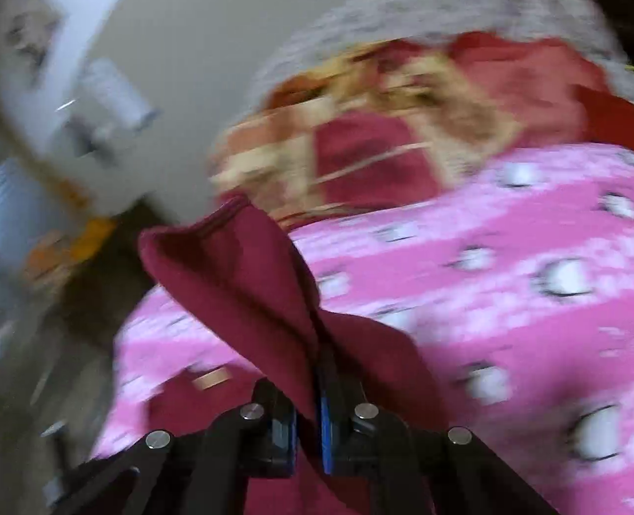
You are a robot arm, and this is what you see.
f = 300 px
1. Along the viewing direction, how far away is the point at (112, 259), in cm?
~153.6 centimetres
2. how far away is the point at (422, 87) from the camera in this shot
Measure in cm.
~54.1 centimetres
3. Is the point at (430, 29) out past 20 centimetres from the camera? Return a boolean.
true
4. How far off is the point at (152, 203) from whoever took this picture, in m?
~1.788 metres
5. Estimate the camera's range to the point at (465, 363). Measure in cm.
~23.3 centimetres
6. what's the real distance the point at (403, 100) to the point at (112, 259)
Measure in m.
~1.751 metres
